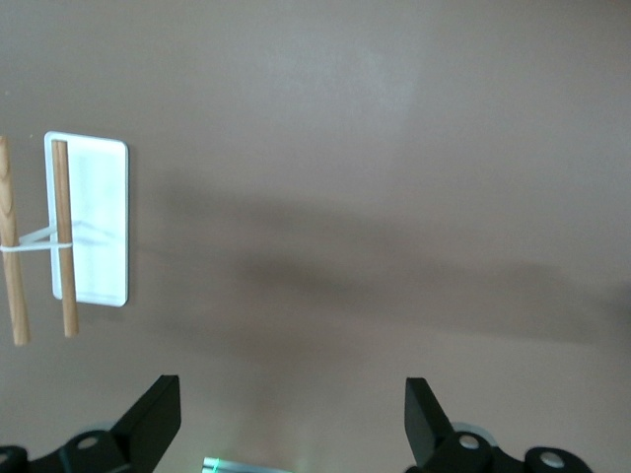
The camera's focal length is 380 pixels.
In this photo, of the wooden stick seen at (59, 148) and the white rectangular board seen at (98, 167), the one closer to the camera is the wooden stick.
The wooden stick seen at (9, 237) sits 40.4 centimeters from the camera.
